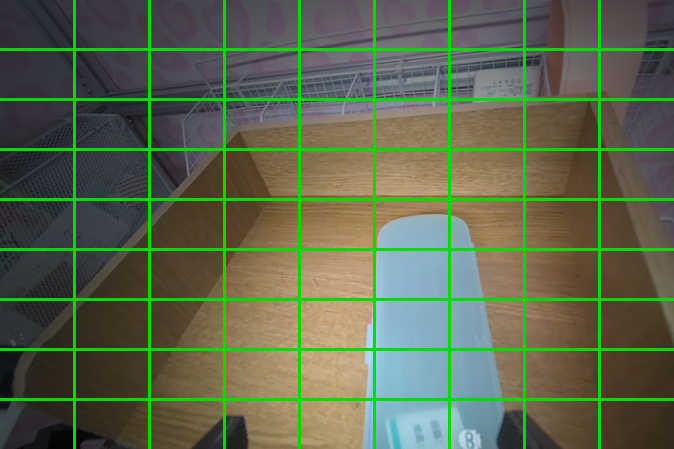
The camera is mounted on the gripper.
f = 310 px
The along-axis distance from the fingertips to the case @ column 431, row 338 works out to 4 inches.
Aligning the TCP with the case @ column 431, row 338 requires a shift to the right.
